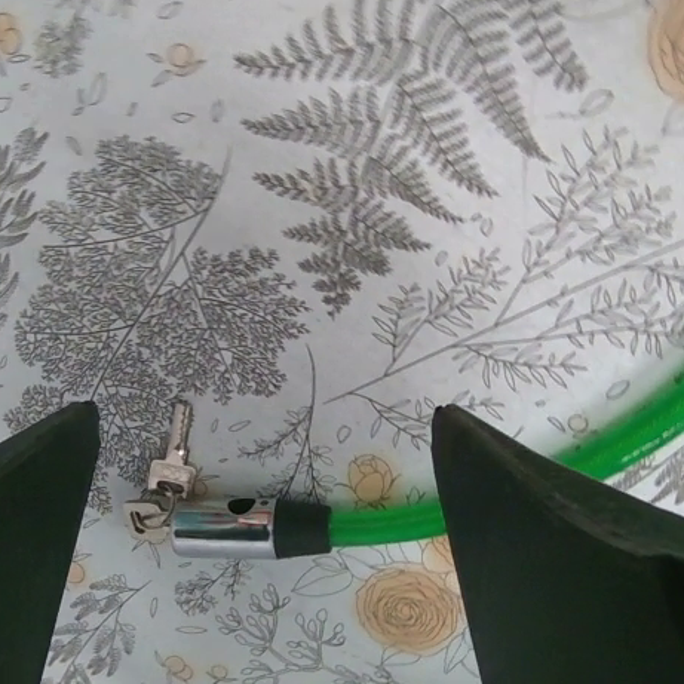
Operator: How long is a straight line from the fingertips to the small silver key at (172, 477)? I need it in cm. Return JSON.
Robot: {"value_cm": 11.2}
